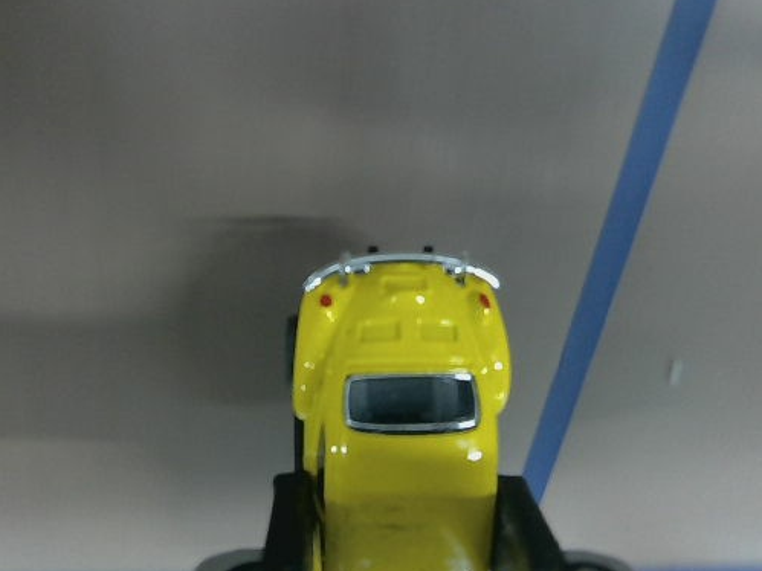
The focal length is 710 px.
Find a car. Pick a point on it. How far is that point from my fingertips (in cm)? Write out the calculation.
Where the fingertips would meet: pixel (398, 519), depth ≈ 16.0 cm
Car: pixel (402, 376), depth ≈ 13.9 cm
Ahead = object depth - fingertip depth = 13.9 - 16.0 = -2.1 cm
Right of the fingertips ≈ -0.1 cm
Down from the fingertips ≈ -3.6 cm
Total distance = √(ahead² + right² + down²) = √((-2.1)² + (-0.1)² + (-3.6)²) = 4.2 cm
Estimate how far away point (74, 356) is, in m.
0.190
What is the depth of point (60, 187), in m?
0.167
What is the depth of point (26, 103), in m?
0.157
